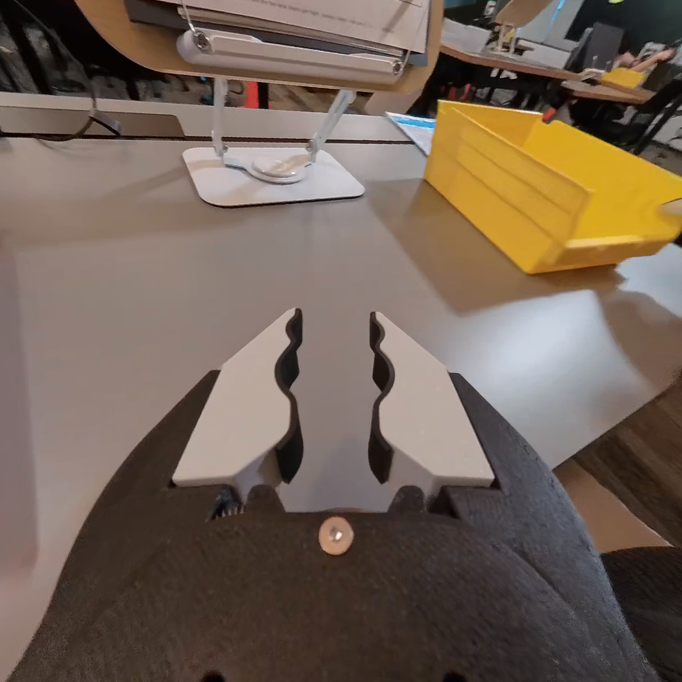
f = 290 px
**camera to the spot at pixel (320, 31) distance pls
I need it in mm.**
259 millimeters

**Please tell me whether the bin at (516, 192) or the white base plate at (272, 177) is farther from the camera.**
The white base plate

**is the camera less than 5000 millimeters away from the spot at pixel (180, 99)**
Yep

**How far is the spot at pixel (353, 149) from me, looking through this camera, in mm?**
531 millimeters

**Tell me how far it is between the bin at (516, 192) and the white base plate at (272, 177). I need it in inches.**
12.1 inches

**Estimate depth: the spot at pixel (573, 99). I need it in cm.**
234.7 centimeters

